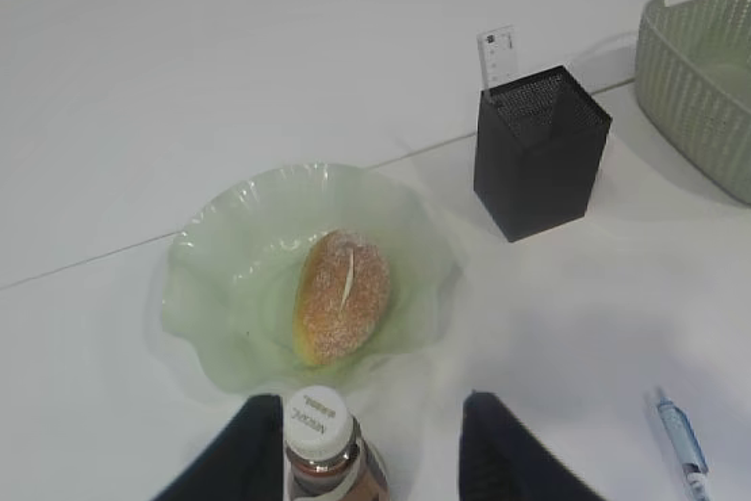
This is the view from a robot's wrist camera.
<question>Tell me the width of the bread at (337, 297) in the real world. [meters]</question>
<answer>about 0.07 m</answer>
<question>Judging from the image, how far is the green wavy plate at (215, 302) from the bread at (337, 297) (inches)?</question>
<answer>about 4 in</answer>
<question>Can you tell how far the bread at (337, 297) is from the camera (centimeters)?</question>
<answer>about 47 cm</answer>
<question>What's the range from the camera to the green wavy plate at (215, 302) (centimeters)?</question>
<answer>about 52 cm</answer>
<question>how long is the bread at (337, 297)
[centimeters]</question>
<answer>about 10 cm</answer>
